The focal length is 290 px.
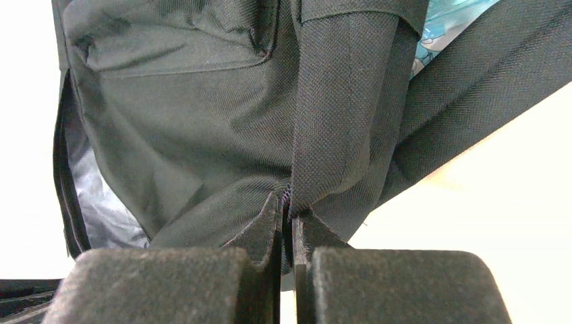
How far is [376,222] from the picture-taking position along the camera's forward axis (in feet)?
0.63

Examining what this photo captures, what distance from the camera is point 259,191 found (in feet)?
0.61

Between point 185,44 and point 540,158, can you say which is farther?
point 185,44

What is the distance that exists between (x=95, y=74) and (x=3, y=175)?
38.2 cm

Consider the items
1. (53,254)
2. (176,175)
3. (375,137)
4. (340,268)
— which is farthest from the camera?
(53,254)

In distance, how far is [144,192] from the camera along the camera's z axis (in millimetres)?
272

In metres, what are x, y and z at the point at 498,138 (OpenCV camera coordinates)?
(0.104, -0.015, 0.146)

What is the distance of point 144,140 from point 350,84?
0.21m

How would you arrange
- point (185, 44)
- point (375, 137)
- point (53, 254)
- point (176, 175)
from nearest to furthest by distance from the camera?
point (375, 137) → point (185, 44) → point (176, 175) → point (53, 254)

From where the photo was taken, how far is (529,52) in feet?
0.41

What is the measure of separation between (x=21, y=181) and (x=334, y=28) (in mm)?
639

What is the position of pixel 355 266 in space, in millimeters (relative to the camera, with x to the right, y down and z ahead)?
(7, 11, 33)

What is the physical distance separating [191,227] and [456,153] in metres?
0.18

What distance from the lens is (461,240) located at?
16.5 centimetres

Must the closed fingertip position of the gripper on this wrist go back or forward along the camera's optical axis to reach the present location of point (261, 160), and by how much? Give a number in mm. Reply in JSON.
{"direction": "forward", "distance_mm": 38}

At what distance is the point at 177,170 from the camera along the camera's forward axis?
24.6cm

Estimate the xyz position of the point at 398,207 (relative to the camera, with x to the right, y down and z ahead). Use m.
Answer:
(0.067, 0.025, 0.182)

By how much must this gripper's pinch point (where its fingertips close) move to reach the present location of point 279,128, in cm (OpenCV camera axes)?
(-0.6, -3.9, 3.1)

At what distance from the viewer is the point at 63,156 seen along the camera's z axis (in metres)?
0.31

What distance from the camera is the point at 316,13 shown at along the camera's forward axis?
4.48 inches

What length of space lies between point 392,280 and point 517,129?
15.0 centimetres

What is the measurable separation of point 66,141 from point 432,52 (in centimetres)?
36.3

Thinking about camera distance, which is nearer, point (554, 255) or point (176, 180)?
point (554, 255)

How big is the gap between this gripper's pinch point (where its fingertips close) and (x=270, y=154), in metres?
0.04

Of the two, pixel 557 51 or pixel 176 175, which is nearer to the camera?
pixel 557 51

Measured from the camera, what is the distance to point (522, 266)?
15.0cm

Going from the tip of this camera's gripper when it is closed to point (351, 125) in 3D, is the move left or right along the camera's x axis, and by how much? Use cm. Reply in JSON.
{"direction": "right", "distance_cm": 2.6}
